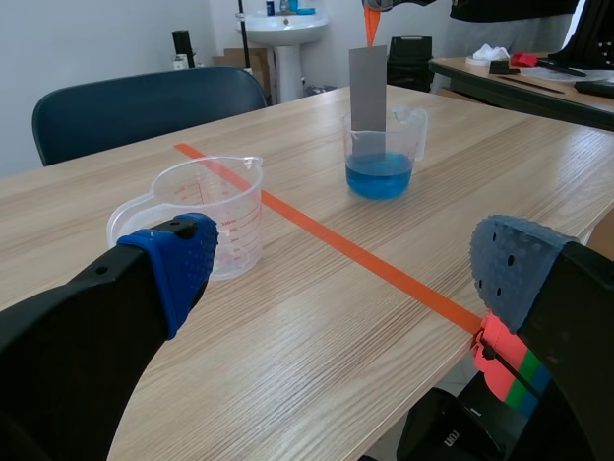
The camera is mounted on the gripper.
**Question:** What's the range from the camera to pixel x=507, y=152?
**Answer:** Its depth is about 57.1 cm.

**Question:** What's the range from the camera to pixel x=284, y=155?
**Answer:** Its depth is about 58.6 cm.

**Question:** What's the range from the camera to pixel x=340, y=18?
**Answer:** Its depth is about 226.2 cm.

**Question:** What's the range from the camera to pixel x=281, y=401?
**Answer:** Its depth is about 24.4 cm.

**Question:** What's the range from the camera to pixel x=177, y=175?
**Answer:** Its depth is about 34.8 cm.

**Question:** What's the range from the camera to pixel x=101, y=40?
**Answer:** Its depth is about 167.5 cm.

